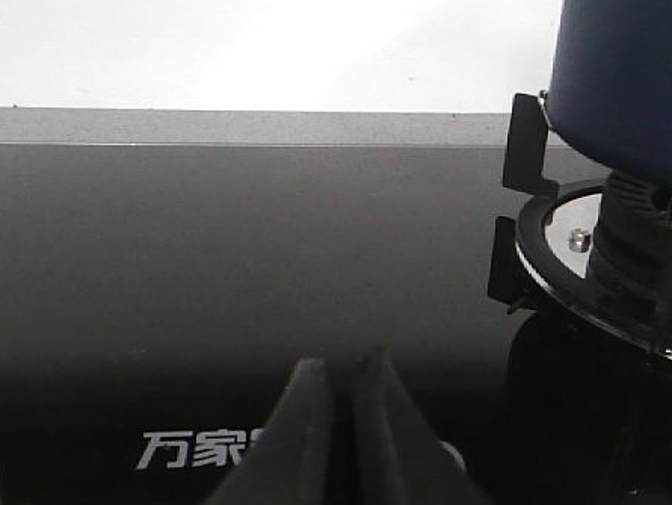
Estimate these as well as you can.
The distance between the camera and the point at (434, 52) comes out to 540mm.
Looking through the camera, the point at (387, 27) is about 529mm away.
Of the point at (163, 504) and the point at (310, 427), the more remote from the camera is the point at (163, 504).
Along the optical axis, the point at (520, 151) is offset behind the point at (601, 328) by 86mm.
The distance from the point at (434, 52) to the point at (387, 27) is 40mm.
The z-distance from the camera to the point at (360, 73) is 543mm.
